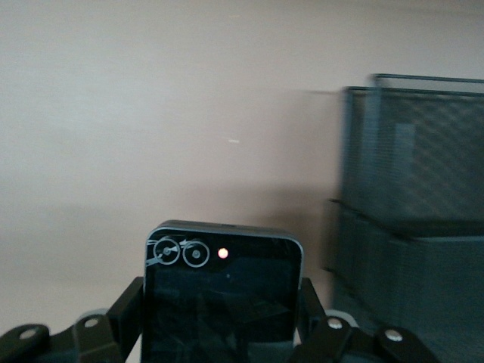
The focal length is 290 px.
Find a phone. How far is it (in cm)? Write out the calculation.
Position in the image: (222, 283)
Edges: (143, 291), (297, 297)
Size in the image = √((297 - 143)² + (297 - 291)²) = 154 px
True size ≈ 7.1 cm
Distance = focal length × true size / size in the image = 290 × 7.1 / 154 = 13.4 cm
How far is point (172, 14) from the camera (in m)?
0.322
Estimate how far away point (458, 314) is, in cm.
23.5
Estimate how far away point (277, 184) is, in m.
0.354
